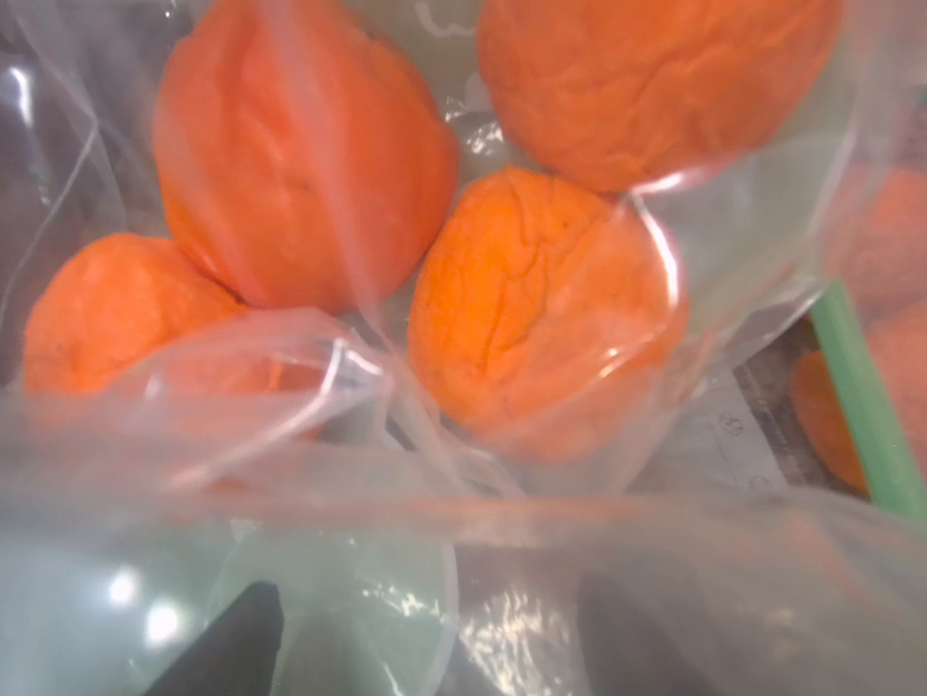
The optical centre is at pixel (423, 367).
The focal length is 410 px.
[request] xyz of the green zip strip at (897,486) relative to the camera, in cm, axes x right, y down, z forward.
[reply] [12.3, 3.0, 10.8]
